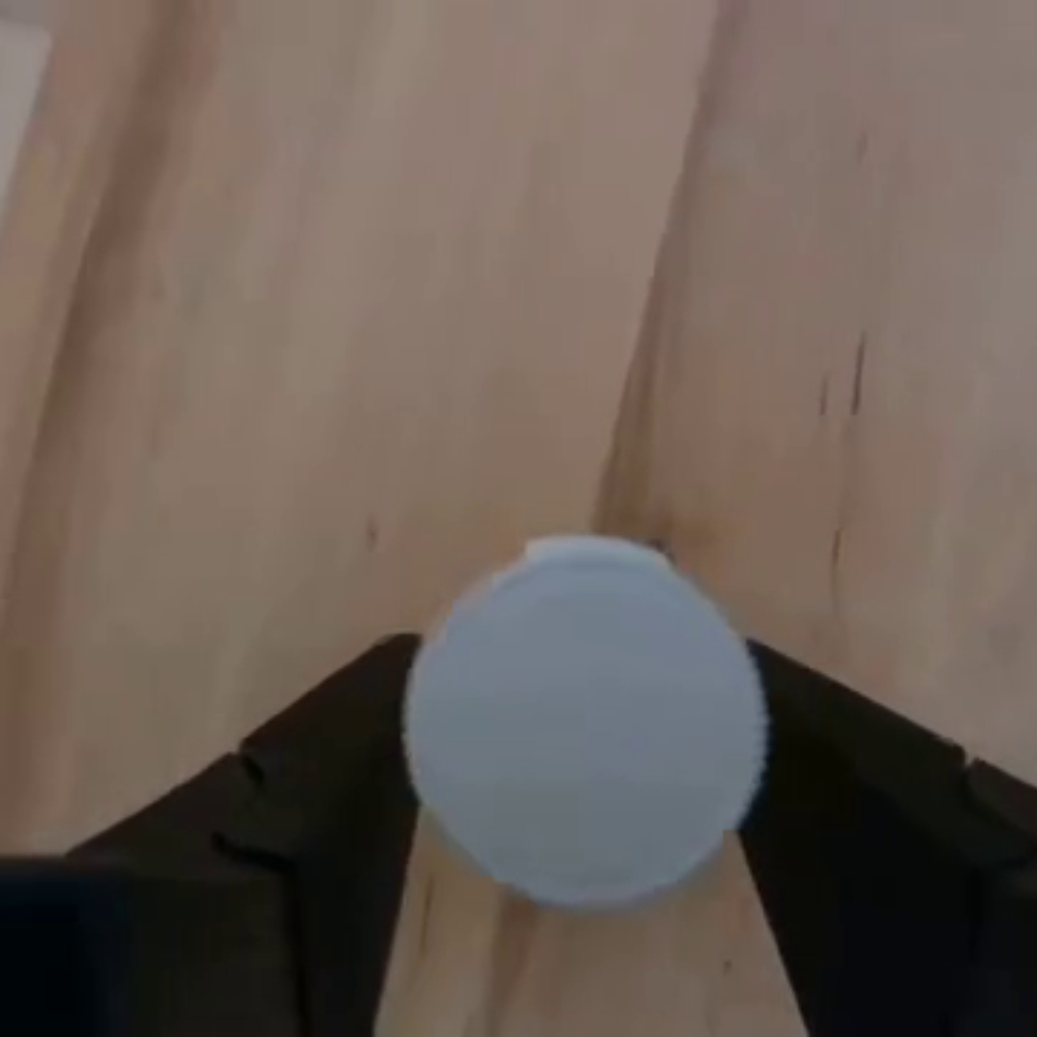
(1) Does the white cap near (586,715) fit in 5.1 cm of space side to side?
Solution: yes
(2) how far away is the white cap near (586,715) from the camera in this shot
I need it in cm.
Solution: 6.7
